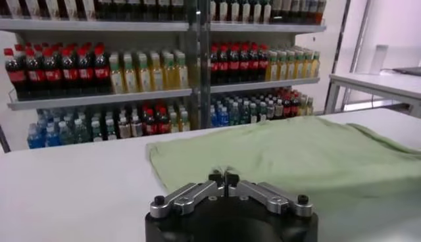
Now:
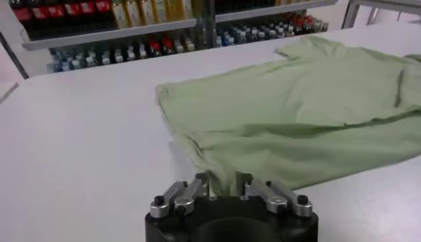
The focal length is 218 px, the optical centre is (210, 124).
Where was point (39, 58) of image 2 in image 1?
[23, 118]
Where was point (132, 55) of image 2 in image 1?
[124, 119]
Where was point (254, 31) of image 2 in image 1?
[246, 102]
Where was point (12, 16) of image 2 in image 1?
[5, 77]
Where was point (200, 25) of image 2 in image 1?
[195, 94]
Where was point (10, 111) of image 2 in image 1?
out of view
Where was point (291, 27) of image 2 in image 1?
[279, 100]
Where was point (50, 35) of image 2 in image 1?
[41, 96]
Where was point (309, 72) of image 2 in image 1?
[320, 161]
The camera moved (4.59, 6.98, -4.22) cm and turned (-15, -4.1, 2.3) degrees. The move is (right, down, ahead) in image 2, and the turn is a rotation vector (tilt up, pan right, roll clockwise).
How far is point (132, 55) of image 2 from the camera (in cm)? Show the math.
Match in image 1: (124, 119)
Lens distortion: small
Corrected for the turn = (124, 119) rotated by (15, 4.1, -2.3) degrees = (137, 64)
Disparity in y = 64 - 55 = 9 px, too small to triangulate
Depth: about 125.9 cm
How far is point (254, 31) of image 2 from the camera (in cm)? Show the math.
Match in image 1: (246, 102)
Lens distortion: small
Corrected for the turn = (246, 102) rotated by (15, 4.1, -2.3) degrees = (263, 39)
Disparity in x = 263 - 254 = 9 px, too small to triangulate
Depth: about 139.9 cm
